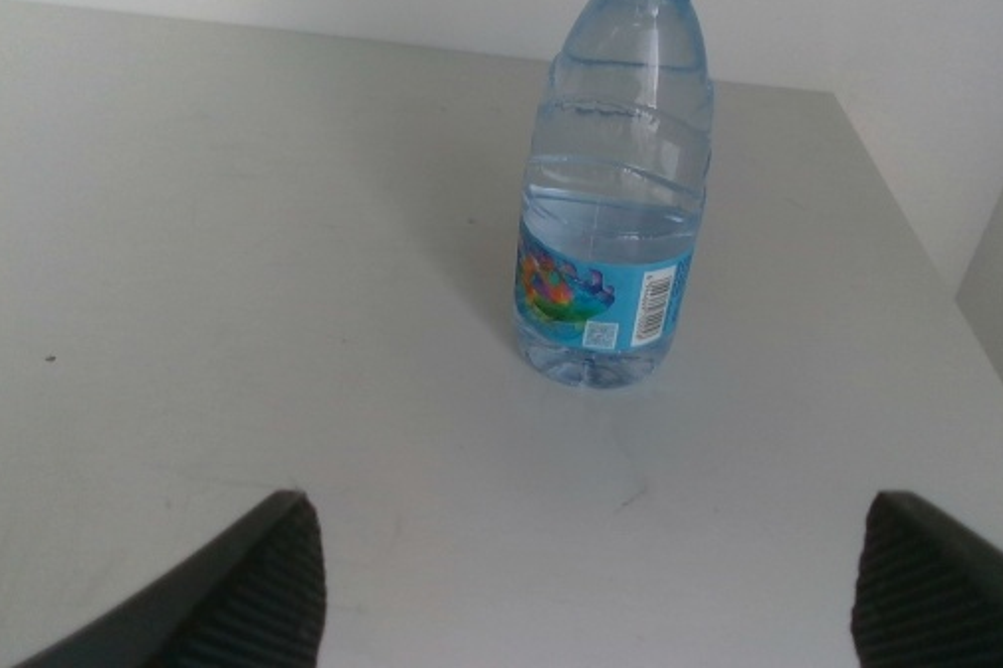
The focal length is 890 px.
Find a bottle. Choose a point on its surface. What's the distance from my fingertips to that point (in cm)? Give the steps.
Where the fingertips would meet: pixel (598, 548), depth ≈ 11.9 cm
Bottle: pixel (621, 135), depth ≈ 28.5 cm
Forward = object depth - fingertip depth = 28.5 - 11.9 = 16.6 cm
Right of the fingertips ≈ 1.6 cm
Down from the fingertips ≈ -8.7 cm
Total distance = sqrt(forward^2 + right^2 + down^2) = sqrt(16.6^2 + 1.6^2 + (-8.7)^2) = 18.8 cm
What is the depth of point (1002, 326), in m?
0.641
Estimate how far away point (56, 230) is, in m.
0.391
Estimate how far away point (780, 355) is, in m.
0.375
